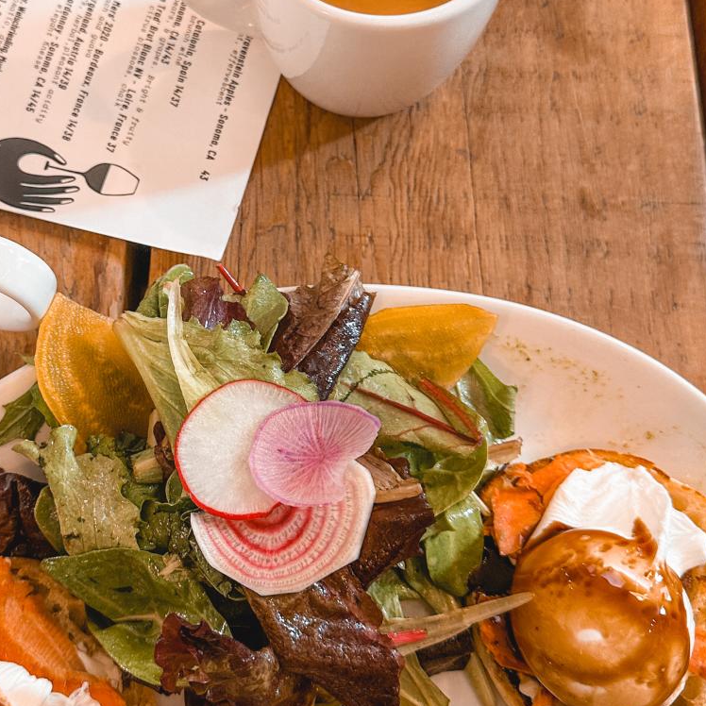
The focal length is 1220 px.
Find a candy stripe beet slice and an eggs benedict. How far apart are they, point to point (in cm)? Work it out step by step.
Candy stripe beet slice: at (290, 539), depth ≈ 35.6 cm
Eggs benedict: at (620, 620), depth ≈ 35.5 cm
Gap across the image ≈ 9.9 cm
Depth gap = 35.6 - 35.5 = 0.1 cm
Distance = √(gap across the image² + depth gap²) = √(9.9² + 0.1²) = 9.9 cm
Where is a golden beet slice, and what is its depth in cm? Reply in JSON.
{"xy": [428, 339], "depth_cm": 38.7}
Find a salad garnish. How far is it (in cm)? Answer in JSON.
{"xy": [261, 494], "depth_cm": 35.2}
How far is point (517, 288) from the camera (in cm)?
43.9
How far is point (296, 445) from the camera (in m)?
0.349
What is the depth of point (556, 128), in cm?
45.5
